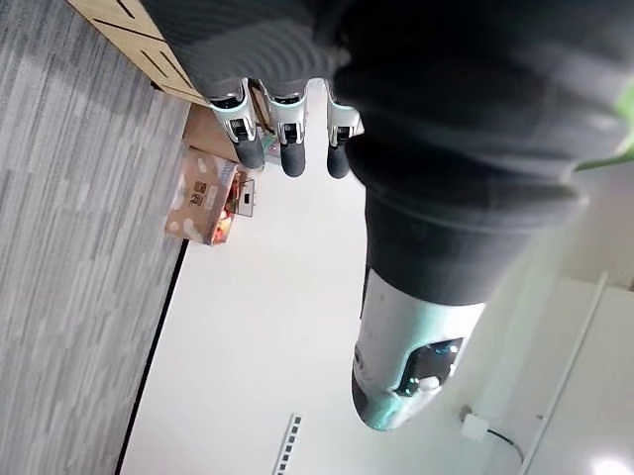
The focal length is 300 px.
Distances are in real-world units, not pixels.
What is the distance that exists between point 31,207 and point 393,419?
4.083 ft

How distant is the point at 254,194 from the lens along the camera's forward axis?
1911mm

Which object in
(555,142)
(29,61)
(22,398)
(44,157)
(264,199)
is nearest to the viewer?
(555,142)

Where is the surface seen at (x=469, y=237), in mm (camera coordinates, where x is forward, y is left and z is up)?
(66, -31, 2)

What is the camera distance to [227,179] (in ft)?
5.583

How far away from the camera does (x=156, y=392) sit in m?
2.033

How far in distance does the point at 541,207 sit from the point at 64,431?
205.9cm

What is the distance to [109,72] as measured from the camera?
3.405 feet

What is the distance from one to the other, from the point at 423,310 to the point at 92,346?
1816 mm

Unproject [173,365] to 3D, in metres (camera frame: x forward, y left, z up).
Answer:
(2.020, 1.022, -0.804)

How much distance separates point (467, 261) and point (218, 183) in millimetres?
1792

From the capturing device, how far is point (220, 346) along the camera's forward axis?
201.1cm

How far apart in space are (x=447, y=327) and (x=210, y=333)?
215.9 centimetres

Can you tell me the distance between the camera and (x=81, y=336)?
4.340 feet

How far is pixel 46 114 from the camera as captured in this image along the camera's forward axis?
868 mm

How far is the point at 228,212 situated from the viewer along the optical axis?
5.911ft

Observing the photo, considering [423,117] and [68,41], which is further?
[68,41]

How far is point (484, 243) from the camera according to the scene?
0.219ft

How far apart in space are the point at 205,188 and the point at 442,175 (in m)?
1.820

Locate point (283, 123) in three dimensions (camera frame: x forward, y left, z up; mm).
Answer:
(150, 21, 62)

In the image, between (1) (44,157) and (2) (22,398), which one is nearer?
(1) (44,157)

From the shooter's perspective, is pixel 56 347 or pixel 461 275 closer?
pixel 461 275

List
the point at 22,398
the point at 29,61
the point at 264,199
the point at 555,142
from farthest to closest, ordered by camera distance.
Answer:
the point at 264,199 > the point at 22,398 > the point at 29,61 > the point at 555,142
